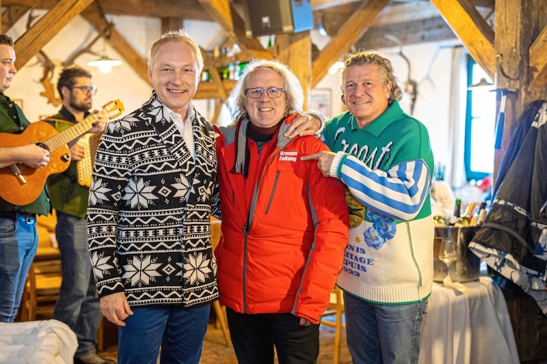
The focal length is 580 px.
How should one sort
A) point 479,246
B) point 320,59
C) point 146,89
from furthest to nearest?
point 146,89, point 320,59, point 479,246

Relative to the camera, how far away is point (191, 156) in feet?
6.14

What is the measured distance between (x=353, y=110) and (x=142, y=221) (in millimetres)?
858

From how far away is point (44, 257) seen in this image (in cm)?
469

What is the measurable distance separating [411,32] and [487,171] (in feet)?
6.79

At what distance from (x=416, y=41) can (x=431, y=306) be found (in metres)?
5.33

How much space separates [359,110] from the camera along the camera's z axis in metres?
2.08

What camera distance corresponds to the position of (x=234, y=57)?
6344 millimetres

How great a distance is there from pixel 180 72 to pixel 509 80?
7.04 feet

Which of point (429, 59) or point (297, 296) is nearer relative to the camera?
point (297, 296)

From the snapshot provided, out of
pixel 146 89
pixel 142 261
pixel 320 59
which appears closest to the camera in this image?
pixel 142 261

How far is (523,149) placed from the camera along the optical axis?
117 inches

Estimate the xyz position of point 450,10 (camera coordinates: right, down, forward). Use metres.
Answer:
(1.11, -1.08, 3.61)

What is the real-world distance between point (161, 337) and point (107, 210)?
46 cm

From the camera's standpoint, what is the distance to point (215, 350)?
3.71 metres

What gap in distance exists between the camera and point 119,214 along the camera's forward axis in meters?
1.80

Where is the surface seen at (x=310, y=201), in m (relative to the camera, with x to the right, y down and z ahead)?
(0.12, 0.07, 1.92)

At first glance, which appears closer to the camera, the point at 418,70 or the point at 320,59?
the point at 320,59

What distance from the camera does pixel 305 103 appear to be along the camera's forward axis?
4.26m

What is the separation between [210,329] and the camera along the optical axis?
4117mm

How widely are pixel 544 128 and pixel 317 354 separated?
1772mm

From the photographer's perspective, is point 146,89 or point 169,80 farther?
point 146,89

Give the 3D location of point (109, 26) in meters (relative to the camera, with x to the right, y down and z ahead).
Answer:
(-1.90, -1.81, 6.69)
